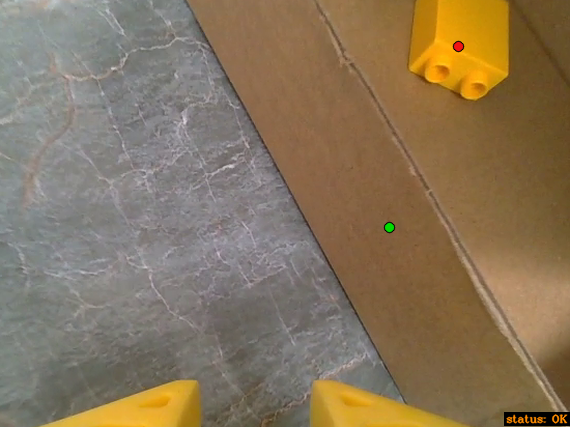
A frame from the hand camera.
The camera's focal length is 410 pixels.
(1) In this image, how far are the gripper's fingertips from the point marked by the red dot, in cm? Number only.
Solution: 14.0
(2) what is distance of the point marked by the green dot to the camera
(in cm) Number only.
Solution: 8.9
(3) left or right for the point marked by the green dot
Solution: right
